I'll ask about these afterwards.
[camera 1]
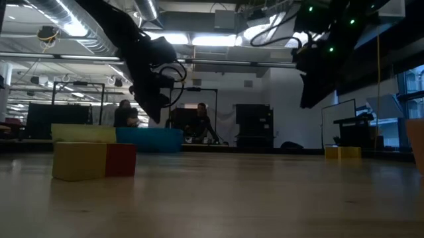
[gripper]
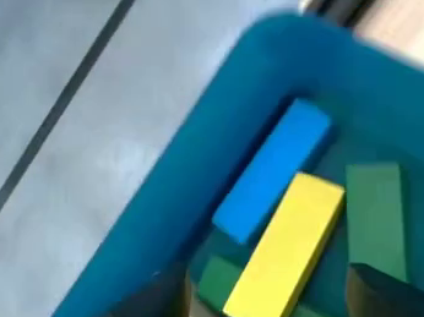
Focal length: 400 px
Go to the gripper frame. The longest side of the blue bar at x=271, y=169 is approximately 7.6 cm.
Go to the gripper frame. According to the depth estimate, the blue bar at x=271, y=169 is 19.8 cm from the camera.
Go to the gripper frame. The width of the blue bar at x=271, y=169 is 2.2 cm.
